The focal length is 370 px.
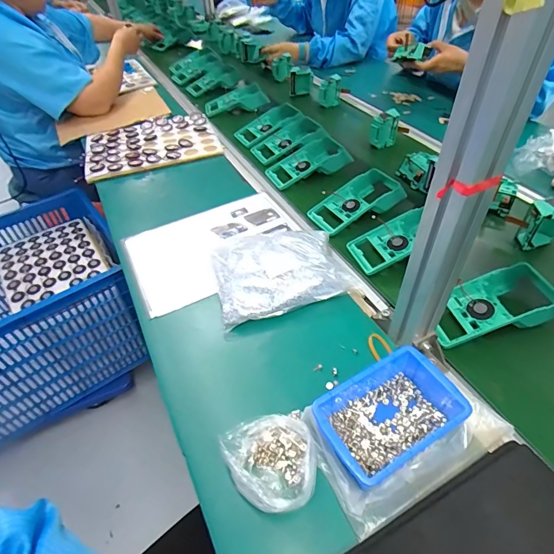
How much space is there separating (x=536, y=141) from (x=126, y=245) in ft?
2.893

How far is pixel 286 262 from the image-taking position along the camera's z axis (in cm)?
57.1

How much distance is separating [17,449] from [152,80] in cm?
125.6

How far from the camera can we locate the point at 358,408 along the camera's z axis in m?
0.443

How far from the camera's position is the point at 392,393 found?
452mm

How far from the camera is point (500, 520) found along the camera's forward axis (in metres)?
0.343

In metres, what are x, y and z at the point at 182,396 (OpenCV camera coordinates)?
(-0.125, 0.159, 0.495)

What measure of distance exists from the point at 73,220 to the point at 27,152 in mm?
273

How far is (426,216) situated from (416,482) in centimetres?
27.3

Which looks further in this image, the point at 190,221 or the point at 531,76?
the point at 190,221

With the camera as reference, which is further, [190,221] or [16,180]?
[16,180]

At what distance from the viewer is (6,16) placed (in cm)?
103.9

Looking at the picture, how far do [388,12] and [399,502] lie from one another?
160.0 centimetres

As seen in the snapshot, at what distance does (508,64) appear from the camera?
25.2cm

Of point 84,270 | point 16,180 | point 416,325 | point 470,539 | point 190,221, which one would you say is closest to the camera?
point 470,539

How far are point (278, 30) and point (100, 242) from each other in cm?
145.2

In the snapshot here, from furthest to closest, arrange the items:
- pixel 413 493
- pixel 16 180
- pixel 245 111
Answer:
pixel 16 180
pixel 245 111
pixel 413 493

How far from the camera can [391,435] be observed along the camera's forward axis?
42.0 cm

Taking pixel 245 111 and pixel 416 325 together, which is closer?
pixel 416 325

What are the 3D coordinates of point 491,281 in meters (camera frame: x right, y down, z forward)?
(0.315, 0.007, 0.548)

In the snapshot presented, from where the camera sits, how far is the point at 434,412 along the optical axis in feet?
1.418

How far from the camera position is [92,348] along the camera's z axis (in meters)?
1.049

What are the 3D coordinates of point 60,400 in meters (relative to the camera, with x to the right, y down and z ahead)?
(-0.621, 0.352, 1.066)
